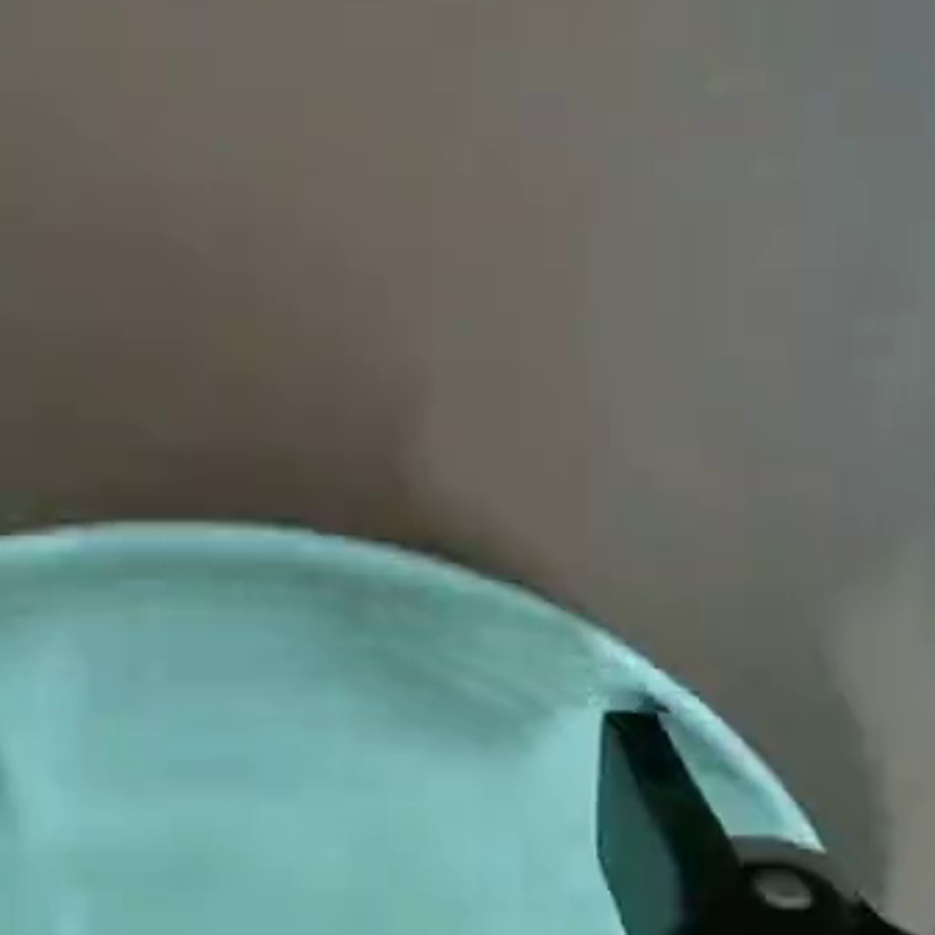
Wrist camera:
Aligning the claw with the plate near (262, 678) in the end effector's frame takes 0.3 cm left and 1.1 cm up.
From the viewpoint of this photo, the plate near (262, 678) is 14.4 cm away.
